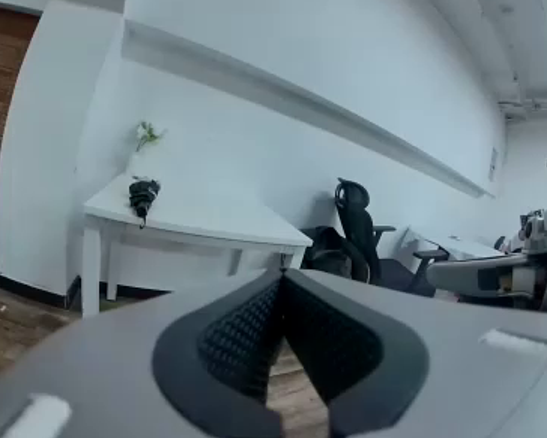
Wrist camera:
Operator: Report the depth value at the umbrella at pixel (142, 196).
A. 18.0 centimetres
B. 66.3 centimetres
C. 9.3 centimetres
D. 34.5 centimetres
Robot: B
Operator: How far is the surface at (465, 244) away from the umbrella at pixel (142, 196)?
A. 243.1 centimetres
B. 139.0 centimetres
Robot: A
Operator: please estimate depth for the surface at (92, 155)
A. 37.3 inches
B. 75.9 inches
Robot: A
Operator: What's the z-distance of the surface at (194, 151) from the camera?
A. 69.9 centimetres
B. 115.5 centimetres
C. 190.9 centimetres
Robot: B
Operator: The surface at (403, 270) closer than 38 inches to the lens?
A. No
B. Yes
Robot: A
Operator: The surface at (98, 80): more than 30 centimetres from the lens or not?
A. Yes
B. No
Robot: A
